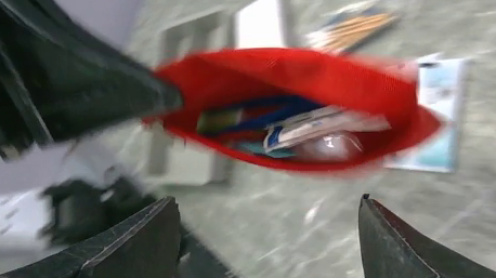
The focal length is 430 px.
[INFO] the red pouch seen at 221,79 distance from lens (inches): 10
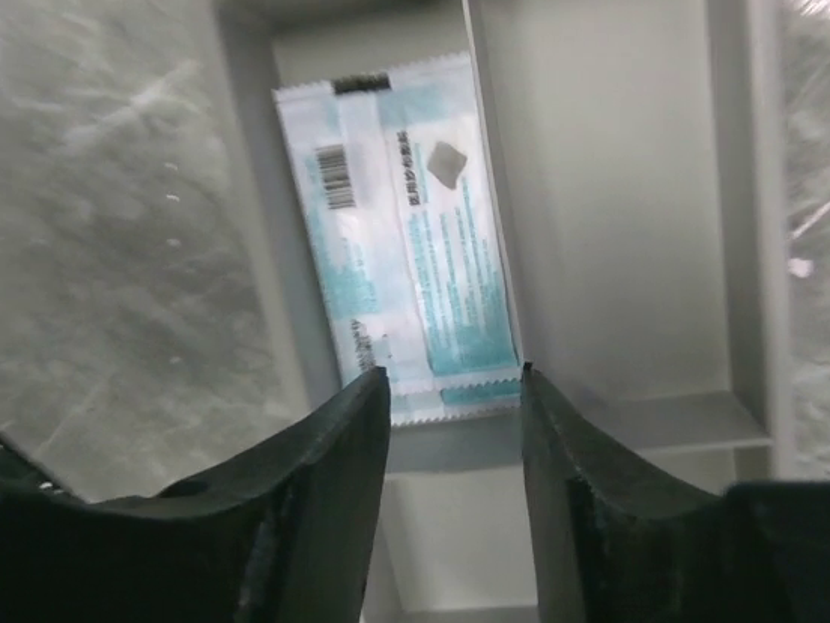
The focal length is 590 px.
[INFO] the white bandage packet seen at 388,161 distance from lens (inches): 7
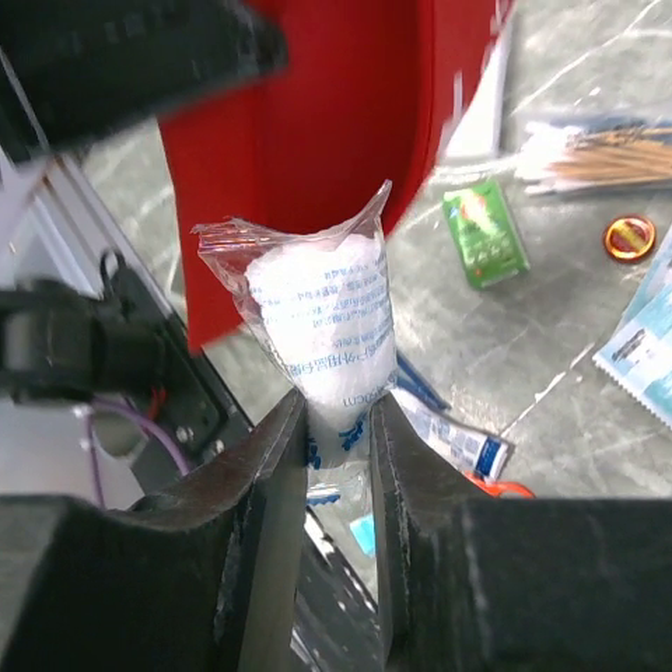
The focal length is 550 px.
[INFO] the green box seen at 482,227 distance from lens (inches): 13
